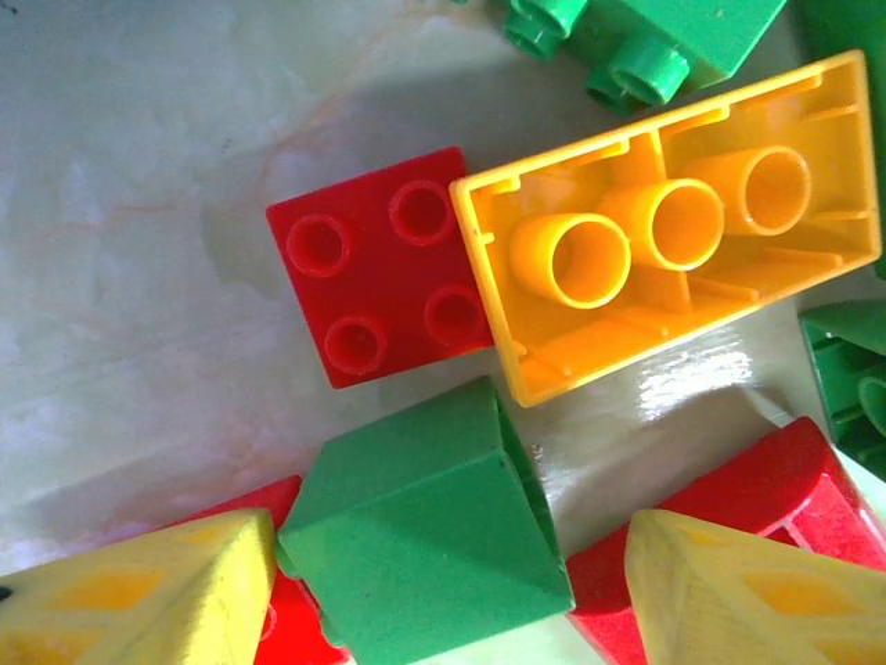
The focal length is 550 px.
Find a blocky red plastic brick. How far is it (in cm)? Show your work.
Pixel: (370, 245)
Edge pixels: (361, 177), (421, 364)
Size in the image = √((421 - 361)² + (364 - 177)²) = 196 px
True size ≈ 3.0 cm
Distance from the camera = focal length × true size / size in the image = 550 × 3.0 / 196 = 8.4 cm
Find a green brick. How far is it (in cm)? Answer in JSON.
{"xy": [417, 534], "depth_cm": 8.5}
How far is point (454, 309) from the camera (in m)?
0.084
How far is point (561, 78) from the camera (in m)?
0.094
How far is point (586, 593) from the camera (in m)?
0.108
